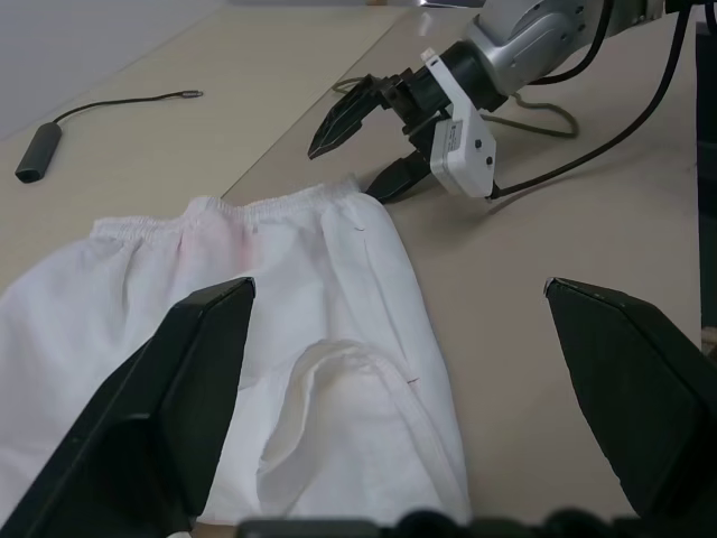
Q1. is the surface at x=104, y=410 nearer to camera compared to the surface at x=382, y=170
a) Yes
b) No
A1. a

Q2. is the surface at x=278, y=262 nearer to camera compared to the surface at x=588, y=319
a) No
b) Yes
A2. a

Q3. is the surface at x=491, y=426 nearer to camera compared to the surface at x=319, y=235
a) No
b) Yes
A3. b

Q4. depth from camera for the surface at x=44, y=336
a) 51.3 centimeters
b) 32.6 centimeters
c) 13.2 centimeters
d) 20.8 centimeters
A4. b

